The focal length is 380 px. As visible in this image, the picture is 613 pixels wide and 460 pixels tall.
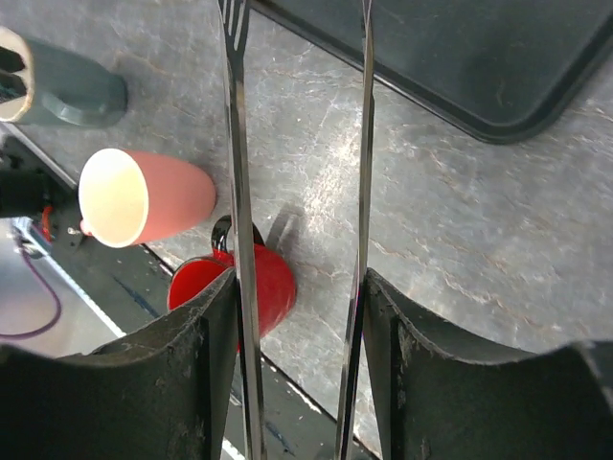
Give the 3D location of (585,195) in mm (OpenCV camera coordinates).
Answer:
(199, -25, 263)

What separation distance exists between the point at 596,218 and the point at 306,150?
231 mm

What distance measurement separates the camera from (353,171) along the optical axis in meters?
0.33

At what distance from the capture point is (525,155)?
275mm

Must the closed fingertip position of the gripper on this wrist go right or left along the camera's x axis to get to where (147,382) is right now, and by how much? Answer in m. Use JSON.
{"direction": "left", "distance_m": 0.023}

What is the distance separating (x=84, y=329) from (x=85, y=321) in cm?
1.2

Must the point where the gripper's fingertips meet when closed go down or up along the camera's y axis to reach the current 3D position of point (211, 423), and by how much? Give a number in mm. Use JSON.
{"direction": "down", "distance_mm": 32}

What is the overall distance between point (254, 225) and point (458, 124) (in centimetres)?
20.7

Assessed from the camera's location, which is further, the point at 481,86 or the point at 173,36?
the point at 173,36

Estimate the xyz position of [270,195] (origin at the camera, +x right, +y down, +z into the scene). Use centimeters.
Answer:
(-3.4, -3.5, 36.7)

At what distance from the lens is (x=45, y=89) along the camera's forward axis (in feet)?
1.10

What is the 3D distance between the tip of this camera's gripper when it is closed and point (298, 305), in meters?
0.23

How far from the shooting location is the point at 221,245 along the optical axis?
0.30 meters

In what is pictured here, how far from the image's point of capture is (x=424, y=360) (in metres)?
0.07

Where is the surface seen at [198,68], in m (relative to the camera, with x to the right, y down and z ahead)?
(-0.110, -0.168, 0.386)

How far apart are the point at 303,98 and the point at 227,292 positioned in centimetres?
26.4

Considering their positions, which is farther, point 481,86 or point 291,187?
point 291,187

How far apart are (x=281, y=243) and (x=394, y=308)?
0.896ft

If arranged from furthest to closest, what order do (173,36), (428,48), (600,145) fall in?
(173,36) → (428,48) → (600,145)

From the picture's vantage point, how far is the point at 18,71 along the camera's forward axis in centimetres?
32.0

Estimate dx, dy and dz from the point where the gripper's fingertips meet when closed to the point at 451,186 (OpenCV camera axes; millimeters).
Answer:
(119, -53, 149)

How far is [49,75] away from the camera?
337 mm

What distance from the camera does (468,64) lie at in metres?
0.28

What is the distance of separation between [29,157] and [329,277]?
44.9 centimetres

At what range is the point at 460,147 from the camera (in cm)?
29.3

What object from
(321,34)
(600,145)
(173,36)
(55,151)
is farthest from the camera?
(55,151)
